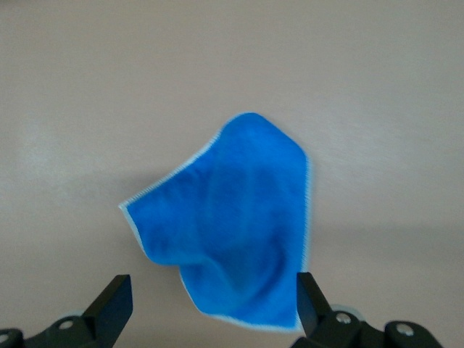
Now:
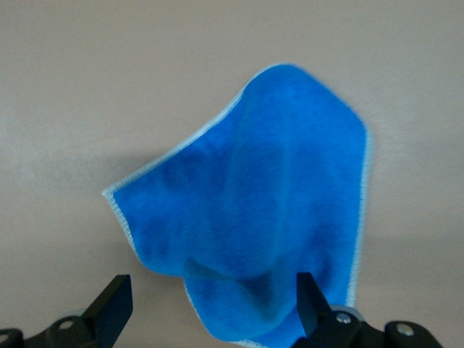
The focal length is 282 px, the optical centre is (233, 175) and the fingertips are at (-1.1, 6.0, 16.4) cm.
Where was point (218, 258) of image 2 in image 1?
[203, 250]
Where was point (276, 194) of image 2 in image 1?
[243, 205]
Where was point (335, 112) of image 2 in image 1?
[285, 146]
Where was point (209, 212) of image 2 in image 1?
[196, 219]
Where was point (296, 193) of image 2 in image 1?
[259, 204]
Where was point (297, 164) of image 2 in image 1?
[258, 183]
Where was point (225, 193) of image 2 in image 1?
[207, 204]
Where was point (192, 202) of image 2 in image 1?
[184, 212]
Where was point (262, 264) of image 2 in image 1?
[235, 255]
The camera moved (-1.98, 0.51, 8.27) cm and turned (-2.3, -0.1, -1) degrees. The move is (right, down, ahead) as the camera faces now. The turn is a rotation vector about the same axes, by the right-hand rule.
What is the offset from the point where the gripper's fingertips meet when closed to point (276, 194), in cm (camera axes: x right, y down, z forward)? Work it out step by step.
In image 1: (243, 205)
Lens distortion: small
Without the rotation = (243, 205) rotated by (2.3, 0.1, 1) degrees = (243, 194)
Disparity in x = 243 - 276 = -33 px
Pixels from centre = 243 - 233 = 10 px
Depth = (focal length * move right - pixels from centre * move ahead) / disparity = (282 * (-1.98) - 10 * 8.27) / (-33) = (-558.36 - 82.7) / (-33) = -641.06 / (-33) = 19.4 cm
Right of the camera = (x - centre x) * depth / focal length = (276 - 233) * 19.4 / 282 = 3.0 cm
Down from the camera = (y - centre y) * depth / focal length = (194 - 175) * 19.4 / 282 = 1.3 cm
Offset = (right, down, depth) - fingertips = (3.0, 1.3, 19.4) - (-1.1, 6.0, 16.4) = (4.1, -4.7, 3.0) cm
Between the fingers? no
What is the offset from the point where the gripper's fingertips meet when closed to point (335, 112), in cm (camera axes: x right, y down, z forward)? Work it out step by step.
In image 1: (285, 146)
Lens distortion: small
Without the rotation = (285, 146) rotated by (2.3, 0.1, 1) degrees = (286, 135)
Disparity in x = 286 - 335 = -49 px
Pixels from centre = 286 - 233 = 53 px
Depth = (focal length * move right - pixels from centre * move ahead) / disparity = (282 * (-1.98) - 53 * 8.27) / (-49) = (-558.36 - 438.31) / (-49) = -996.67 / (-49) = 20.3 cm
Right of the camera = (x - centre x) * depth / focal length = (335 - 233) * 20.3 / 282 = 7.3 cm
Down from the camera = (y - centre y) * depth / focal length = (112 - 175) * 20.3 / 282 = -4.5 cm
Offset = (right, down, depth) - fingertips = (7.3, -4.5, 20.3) - (-1.1, 6.0, 16.4) = (8.4, -10.5, 3.9) cm
Between the fingers? no
